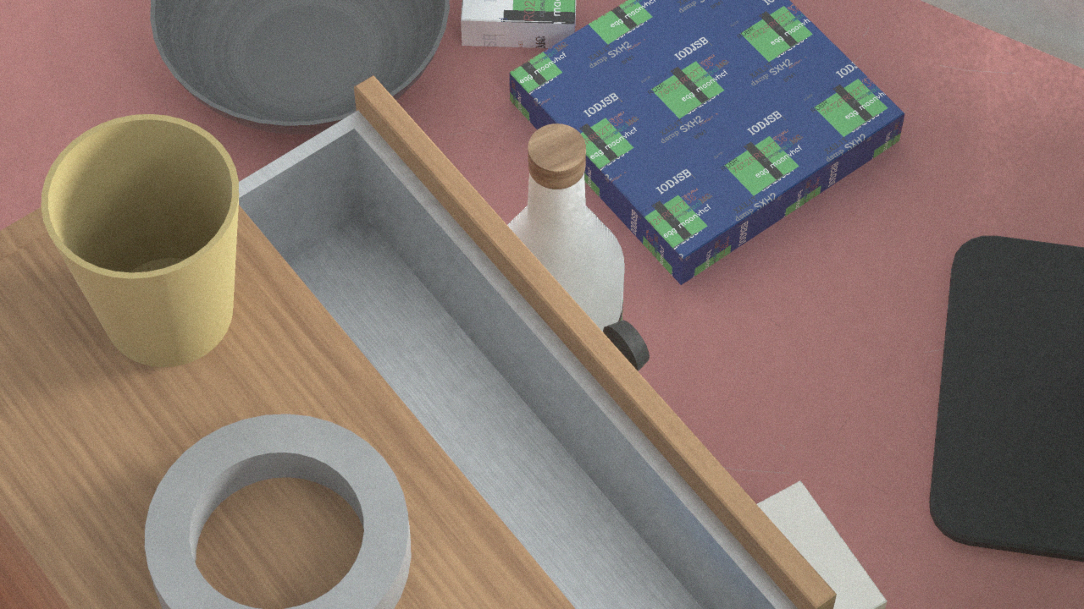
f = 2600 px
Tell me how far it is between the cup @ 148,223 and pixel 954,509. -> 0.58 m.
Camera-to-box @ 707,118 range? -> 1.68 m.
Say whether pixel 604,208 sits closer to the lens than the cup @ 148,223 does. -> No.
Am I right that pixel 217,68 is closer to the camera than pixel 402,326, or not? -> No.
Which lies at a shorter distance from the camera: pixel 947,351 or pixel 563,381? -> Pixel 563,381.
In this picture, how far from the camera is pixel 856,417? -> 1.61 m.
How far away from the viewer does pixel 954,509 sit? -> 1.56 m.
